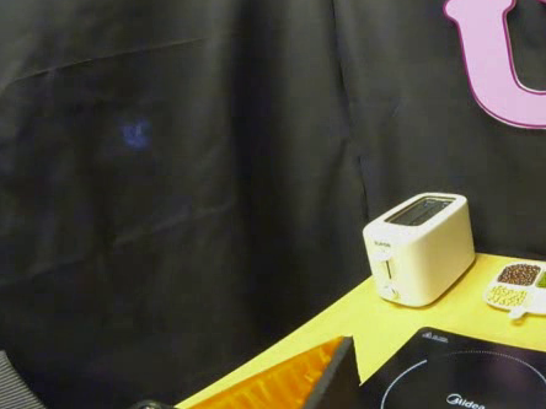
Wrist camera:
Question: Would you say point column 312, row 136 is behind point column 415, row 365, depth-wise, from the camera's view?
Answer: yes

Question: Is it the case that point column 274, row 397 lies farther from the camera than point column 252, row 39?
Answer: no

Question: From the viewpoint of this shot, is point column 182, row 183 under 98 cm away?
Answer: yes

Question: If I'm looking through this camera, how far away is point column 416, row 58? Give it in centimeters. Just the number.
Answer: 64.7

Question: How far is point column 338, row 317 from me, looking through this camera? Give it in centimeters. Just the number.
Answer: 66.9

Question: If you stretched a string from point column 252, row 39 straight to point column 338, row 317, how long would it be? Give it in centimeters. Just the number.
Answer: 62.8

